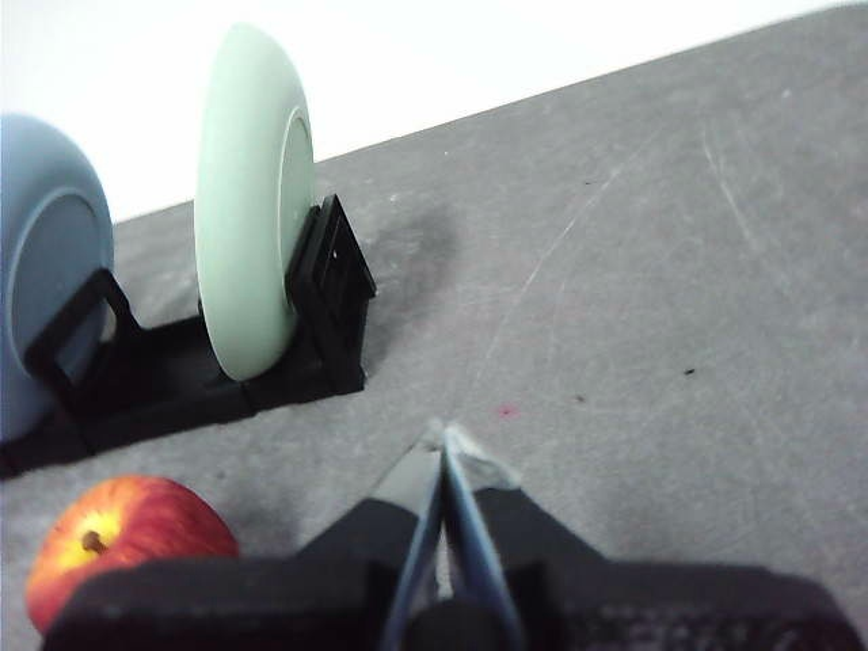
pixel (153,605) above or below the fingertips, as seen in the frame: below
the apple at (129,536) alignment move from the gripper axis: 11 cm to the left; 8 cm down
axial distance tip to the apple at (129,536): 6 cm
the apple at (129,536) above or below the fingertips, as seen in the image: below
